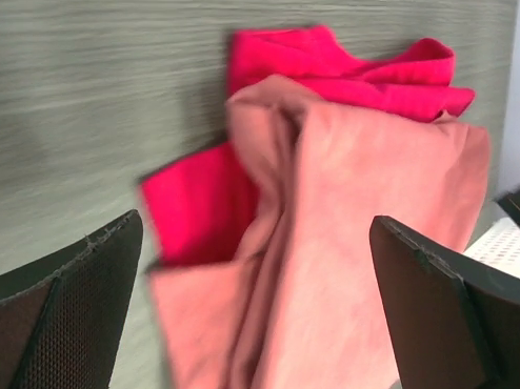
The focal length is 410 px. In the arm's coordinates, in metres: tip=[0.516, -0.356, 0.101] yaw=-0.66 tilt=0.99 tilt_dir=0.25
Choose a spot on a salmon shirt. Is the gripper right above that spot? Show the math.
Salmon shirt: pixel (353, 264)
Spot straight below the gripper: (158, 190)
Error right in the picture ≈ 0.091 m
Error up in the picture ≈ -0.047 m
Picture right, in the arm's axes = (cos(yaw), sin(yaw)) = (cos(-0.66), sin(-0.66)) = (0.790, -0.613)
Picture up, in the arm's axes = (-sin(yaw), cos(yaw)) = (0.613, 0.790)
Move = error right × picture right + error up × picture up = 0.091 × (0.790, -0.613) + (-0.047) × (0.613, 0.790) = (0.043, -0.093) m
Target = tip + move = (0.516, -0.356) + (0.043, -0.093) = (0.559, -0.449) m
Distance to move = √(0.043² + (-0.093)²) = 0.102 m
Lined up (within 0.02 m)? 0.102 ≥ 0.02, so no
